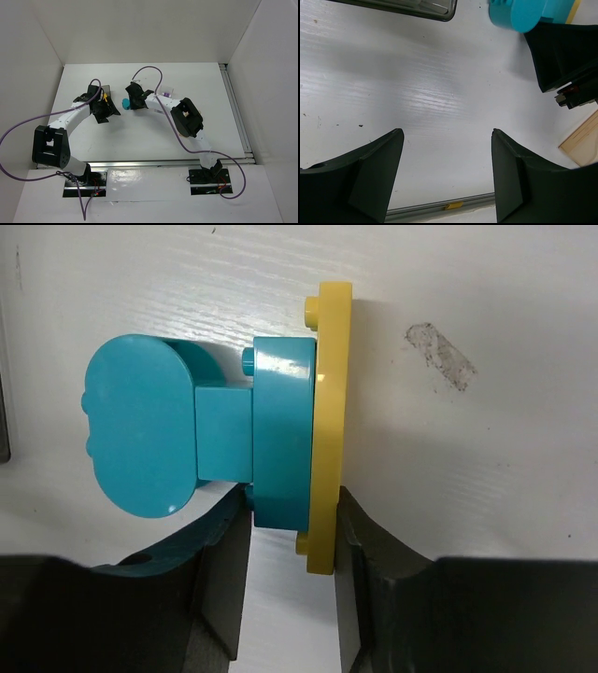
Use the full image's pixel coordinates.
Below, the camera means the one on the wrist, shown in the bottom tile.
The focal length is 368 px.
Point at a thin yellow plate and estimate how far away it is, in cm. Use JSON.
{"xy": [328, 421], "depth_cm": 11.4}
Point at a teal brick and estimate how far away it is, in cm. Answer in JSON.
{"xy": [281, 440], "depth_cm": 11.8}
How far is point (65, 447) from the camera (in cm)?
16.6
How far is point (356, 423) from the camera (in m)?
0.144
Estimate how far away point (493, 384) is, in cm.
13.4
